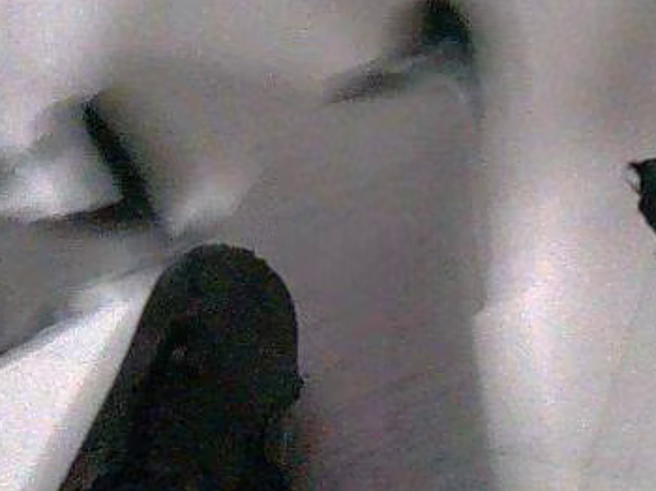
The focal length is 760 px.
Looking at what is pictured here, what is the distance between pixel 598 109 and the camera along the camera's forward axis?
0.569 meters

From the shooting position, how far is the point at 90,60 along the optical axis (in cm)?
62.9

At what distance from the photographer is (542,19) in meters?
0.551

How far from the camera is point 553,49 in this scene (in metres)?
0.558

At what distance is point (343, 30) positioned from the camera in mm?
582

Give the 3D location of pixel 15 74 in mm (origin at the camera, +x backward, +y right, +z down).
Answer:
(-645, -254, -142)

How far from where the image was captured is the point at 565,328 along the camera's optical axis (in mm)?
640

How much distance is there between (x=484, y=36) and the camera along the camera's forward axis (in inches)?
22.18

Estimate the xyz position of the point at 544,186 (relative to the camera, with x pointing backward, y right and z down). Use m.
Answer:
(-0.598, 0.174, -0.047)

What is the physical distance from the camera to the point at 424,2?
56.3 centimetres

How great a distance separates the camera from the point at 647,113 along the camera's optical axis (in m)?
0.563
